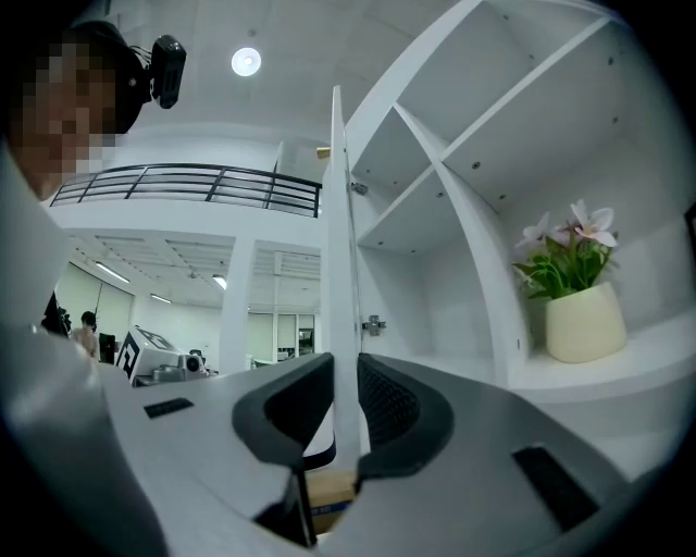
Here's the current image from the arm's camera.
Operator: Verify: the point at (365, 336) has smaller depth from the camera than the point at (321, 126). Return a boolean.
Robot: true
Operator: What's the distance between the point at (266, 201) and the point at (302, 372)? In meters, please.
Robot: 2.58 m
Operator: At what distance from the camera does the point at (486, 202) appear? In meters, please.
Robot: 0.26 m
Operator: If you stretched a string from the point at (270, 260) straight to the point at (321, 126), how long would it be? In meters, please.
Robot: 2.72 m
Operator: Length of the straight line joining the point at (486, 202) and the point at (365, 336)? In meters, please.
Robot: 0.39 m
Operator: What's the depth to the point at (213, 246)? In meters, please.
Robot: 2.04 m
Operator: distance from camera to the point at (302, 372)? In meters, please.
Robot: 0.08 m
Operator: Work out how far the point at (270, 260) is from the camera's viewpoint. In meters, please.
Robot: 2.35 m
